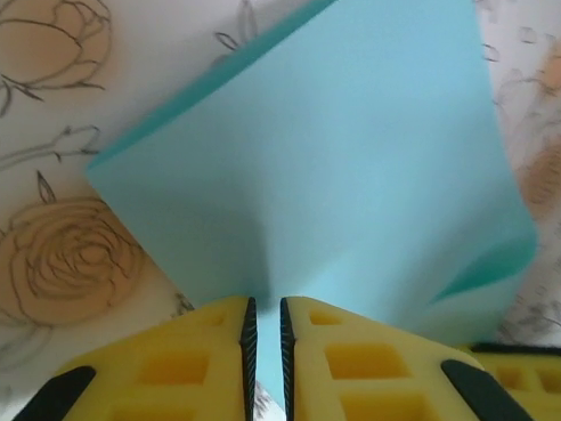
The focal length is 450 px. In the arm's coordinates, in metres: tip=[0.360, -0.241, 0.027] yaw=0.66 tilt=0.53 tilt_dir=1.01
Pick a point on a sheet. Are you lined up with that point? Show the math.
Sheet: pixel (336, 153)
Where the gripper would land: (247, 291)
Offset right in the image ≈ 0.024 m
Offset up in the image ≈ 0.029 m
Image right, in the arm's axes = (cos(yaw), sin(yaw)) = (cos(0.66), sin(0.66)) = (0.790, 0.613)
Image up, in the arm's axes = (-sin(yaw), cos(yaw)) = (-0.613, 0.790)
Move = offset right × image right + offset up × image up = 0.024 × (0.790, 0.613) + 0.029 × (-0.613, 0.790) = (0.001, 0.038) m
Goal = tip + move = (0.360, -0.241) + (0.001, 0.038) = (0.361, -0.203) m
Length of the move = √(0.001² + 0.038²) = 0.038 m
Lined up (within 0.02 m)? 0.038 ≥ 0.02, so no
